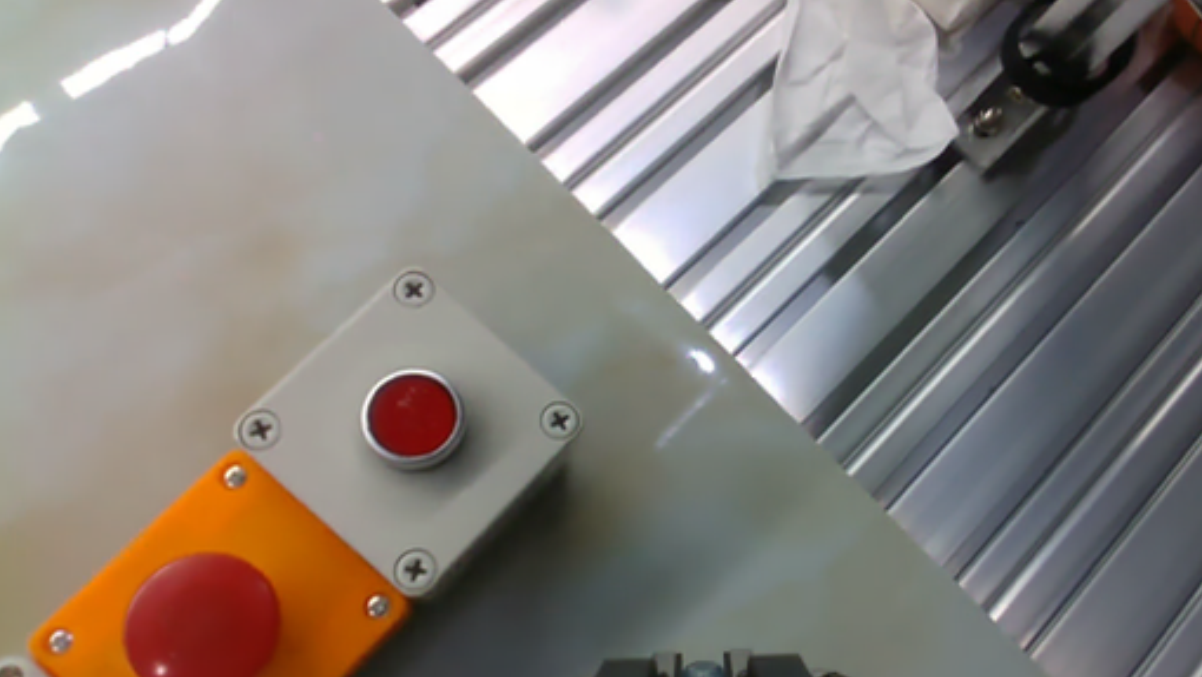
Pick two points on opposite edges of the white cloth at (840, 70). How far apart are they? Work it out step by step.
Actual size ≈ 6.9 cm
Edge pixels: (776, 70), (936, 70)
Apparent size = 936 - 776 = 160 px
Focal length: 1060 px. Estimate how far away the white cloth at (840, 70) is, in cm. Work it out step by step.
Distance from the camera = focal length * actual size / apparent size = 1060 * 6.9 / 160 = 45.7 cm
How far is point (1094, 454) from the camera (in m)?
0.45
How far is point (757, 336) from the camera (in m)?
0.43
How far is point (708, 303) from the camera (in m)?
0.43
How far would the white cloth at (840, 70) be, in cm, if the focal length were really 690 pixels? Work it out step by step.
Distance from the camera = focal length * actual size / apparent size = 690 * 6.9 / 160 = 29.8 cm
